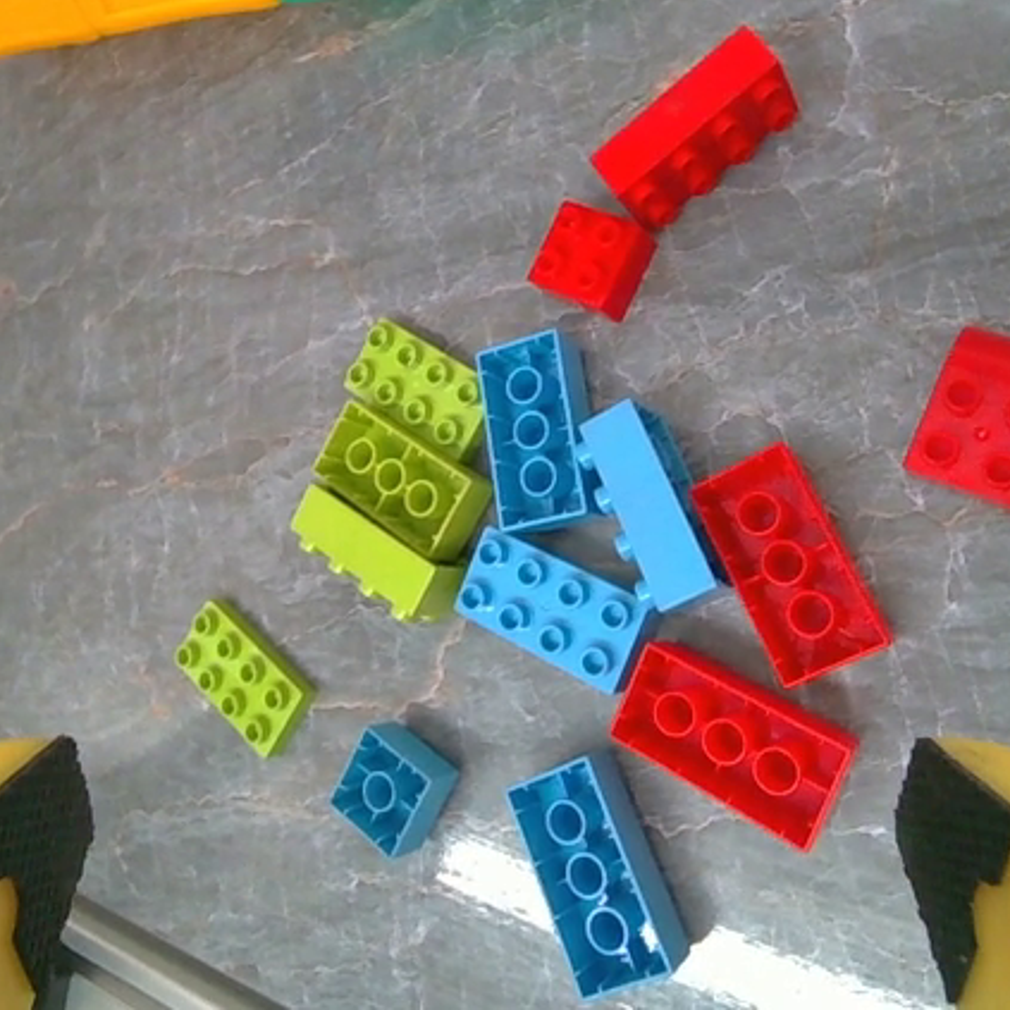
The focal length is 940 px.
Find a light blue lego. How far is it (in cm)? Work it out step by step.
Location: (612, 908)
Edges: (546, 896), (651, 857)
Apparent size = √((651 − 546)² + (896 − 857)²) = 112 px
Actual size ≈ 3.5 cm
Depth = focal length × actual size ÷ apparent size = 940 × 3.5 ÷ 112 = 29.4 cm
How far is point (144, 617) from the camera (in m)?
0.42
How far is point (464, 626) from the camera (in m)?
0.34
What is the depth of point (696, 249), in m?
0.32
